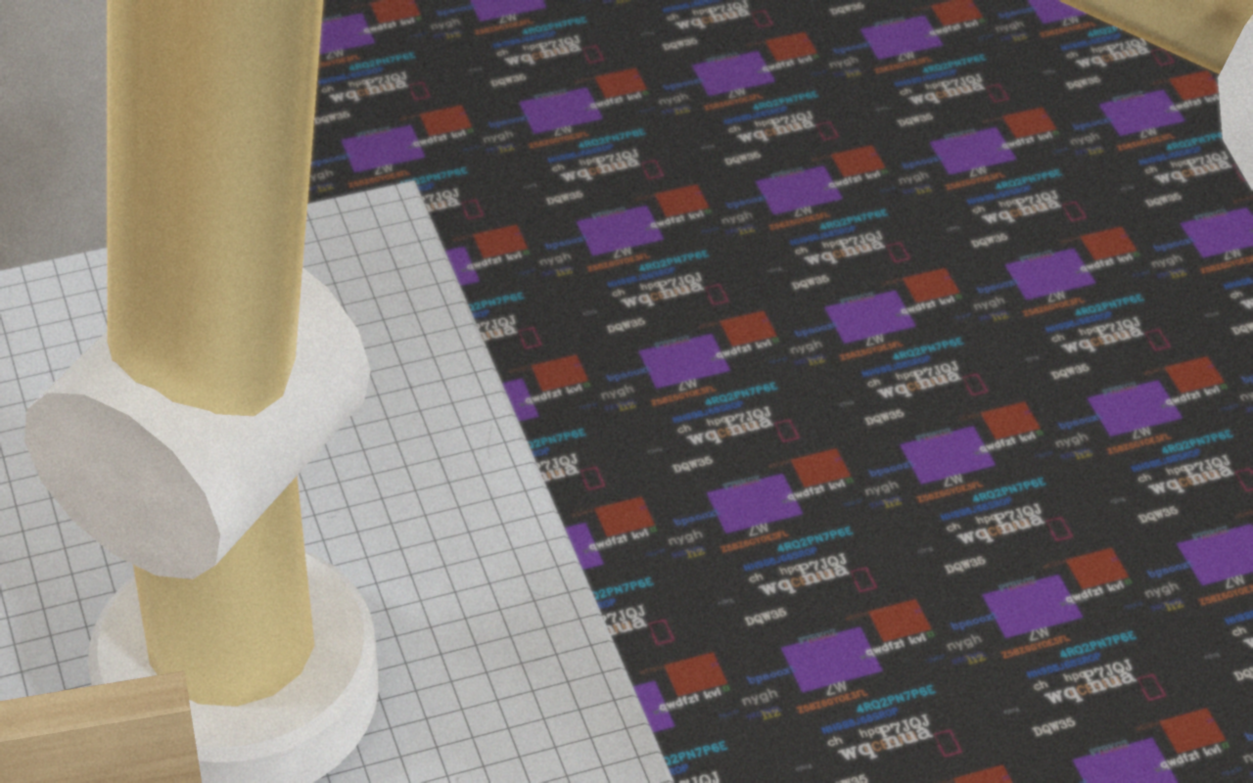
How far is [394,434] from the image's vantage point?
127.6 cm

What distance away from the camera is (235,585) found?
3.547 ft

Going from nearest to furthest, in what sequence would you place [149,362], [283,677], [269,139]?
[269,139]
[149,362]
[283,677]

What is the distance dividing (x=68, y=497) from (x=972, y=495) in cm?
125.5

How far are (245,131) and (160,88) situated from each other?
3.0 centimetres

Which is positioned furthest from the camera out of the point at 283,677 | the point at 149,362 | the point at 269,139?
the point at 283,677

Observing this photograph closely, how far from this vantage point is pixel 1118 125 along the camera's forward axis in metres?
2.512

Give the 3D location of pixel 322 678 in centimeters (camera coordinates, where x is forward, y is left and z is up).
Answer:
(113.9, 11.6, -11.0)

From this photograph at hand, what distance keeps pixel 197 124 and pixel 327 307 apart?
157 millimetres

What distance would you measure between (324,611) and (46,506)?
154mm

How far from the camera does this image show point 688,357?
2318 mm

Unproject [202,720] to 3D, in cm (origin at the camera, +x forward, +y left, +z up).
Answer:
(112.5, 16.0, -12.4)

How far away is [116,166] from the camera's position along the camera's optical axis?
0.940 meters

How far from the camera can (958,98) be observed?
8.315 feet

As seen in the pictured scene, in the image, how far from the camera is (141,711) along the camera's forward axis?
2.657ft

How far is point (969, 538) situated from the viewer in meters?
2.192

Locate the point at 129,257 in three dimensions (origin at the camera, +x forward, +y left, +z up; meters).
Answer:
(0.963, 0.161, 0.043)

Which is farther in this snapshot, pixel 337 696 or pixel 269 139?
pixel 337 696

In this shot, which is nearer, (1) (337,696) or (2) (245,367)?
(2) (245,367)

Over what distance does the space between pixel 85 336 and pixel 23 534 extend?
0.382 ft

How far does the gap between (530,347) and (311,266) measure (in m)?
0.980

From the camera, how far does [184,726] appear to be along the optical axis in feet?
2.677
